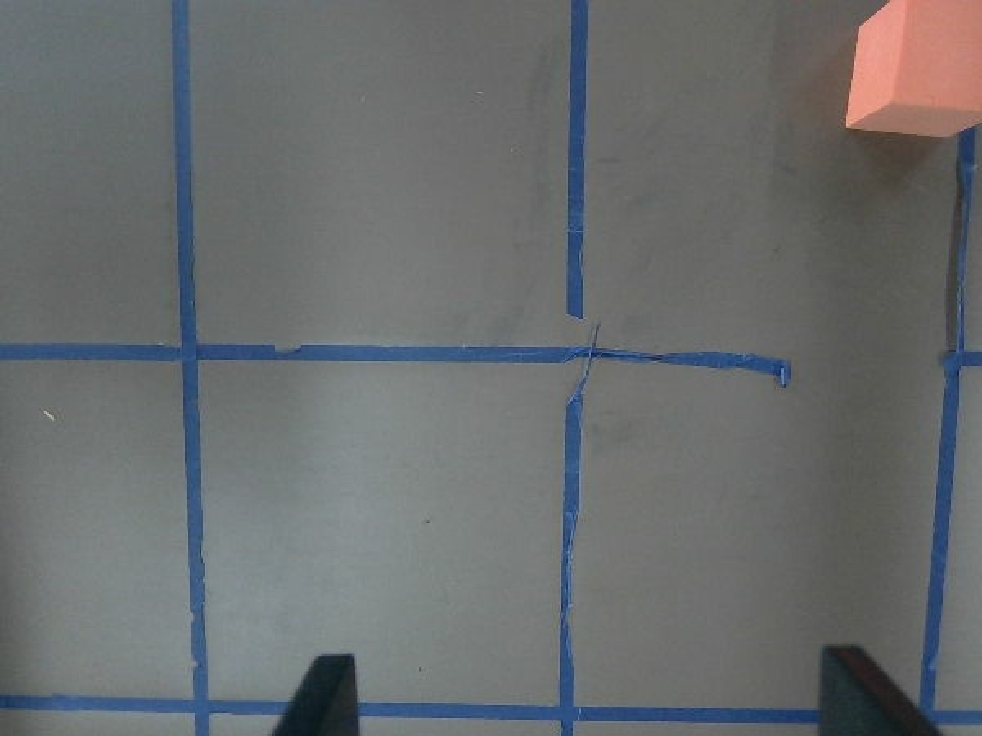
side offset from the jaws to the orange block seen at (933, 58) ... right 0.198m
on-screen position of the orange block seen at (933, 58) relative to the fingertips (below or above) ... above
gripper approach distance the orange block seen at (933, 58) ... 0.260m
